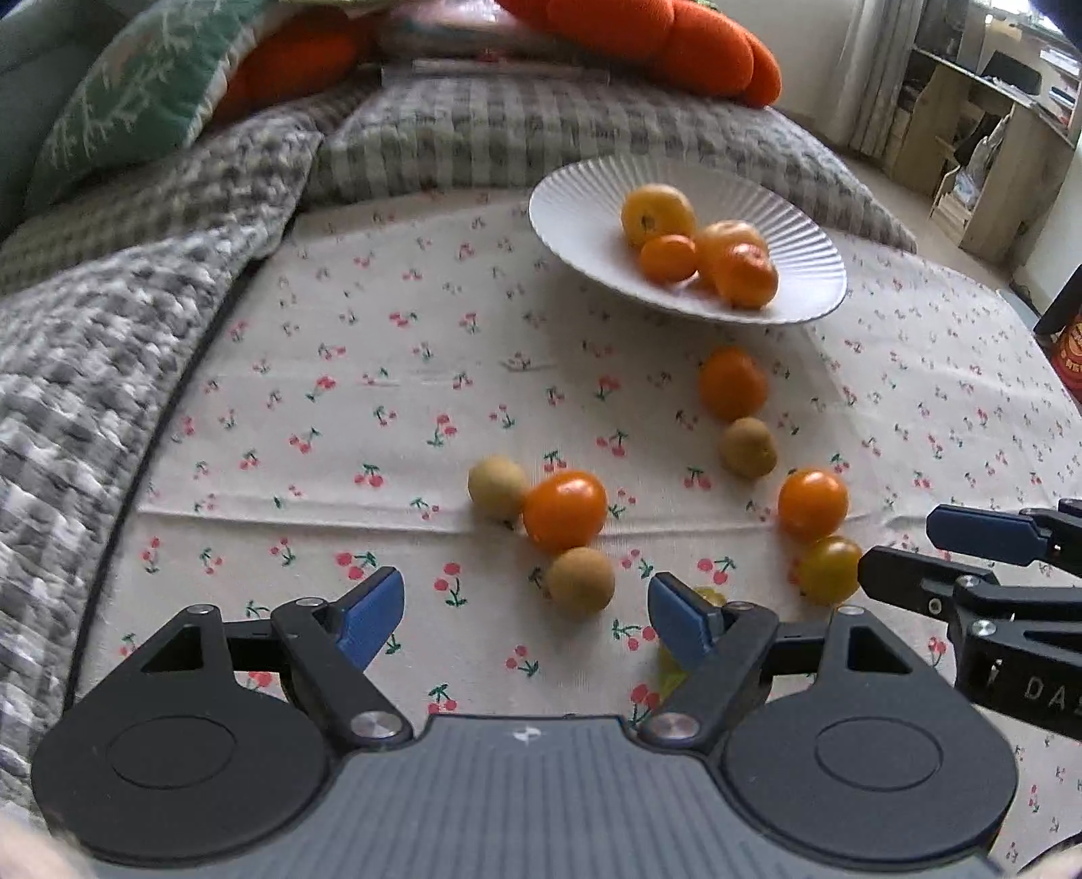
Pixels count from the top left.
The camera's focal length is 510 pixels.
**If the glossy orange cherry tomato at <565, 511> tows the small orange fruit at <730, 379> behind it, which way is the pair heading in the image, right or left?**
left

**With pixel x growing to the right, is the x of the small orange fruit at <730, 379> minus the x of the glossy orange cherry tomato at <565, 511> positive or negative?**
positive

